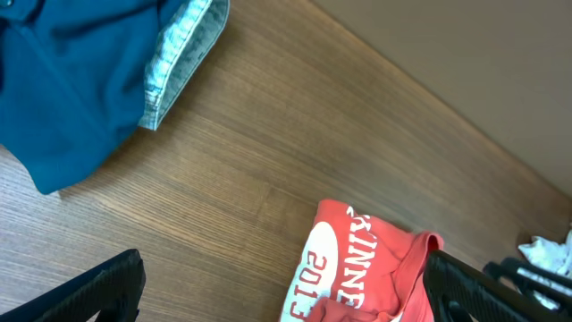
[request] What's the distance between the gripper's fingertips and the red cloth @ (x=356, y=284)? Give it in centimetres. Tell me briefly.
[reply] 27.9 centimetres.
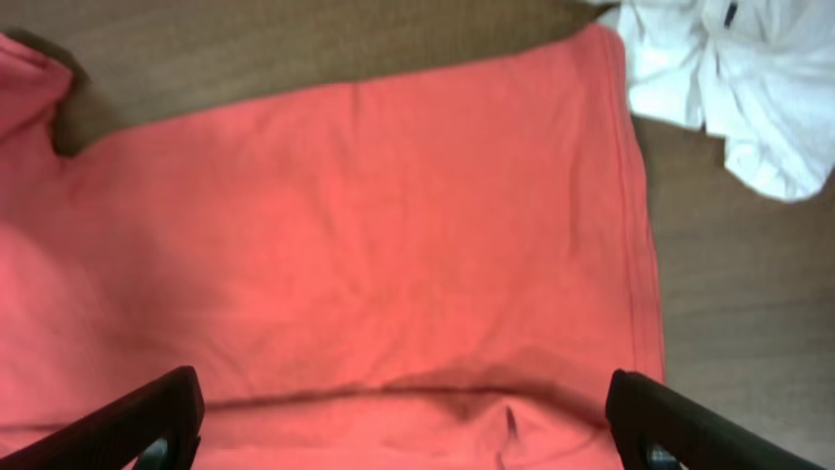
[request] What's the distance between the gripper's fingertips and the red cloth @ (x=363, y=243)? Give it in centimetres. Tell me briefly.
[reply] 19.4 centimetres.
